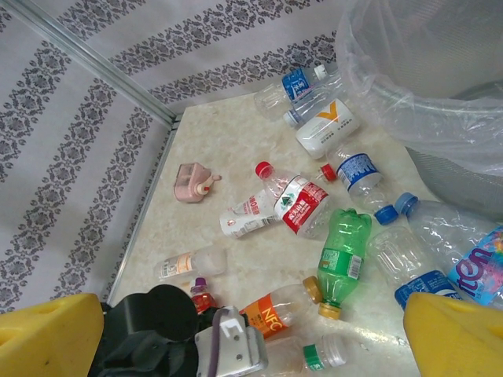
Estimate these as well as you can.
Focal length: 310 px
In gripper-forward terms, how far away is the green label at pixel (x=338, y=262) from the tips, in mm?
around 279 mm

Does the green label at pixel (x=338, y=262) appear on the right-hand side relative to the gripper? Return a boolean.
true

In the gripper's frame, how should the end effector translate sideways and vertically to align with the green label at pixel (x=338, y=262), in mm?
right 122 mm, down 206 mm

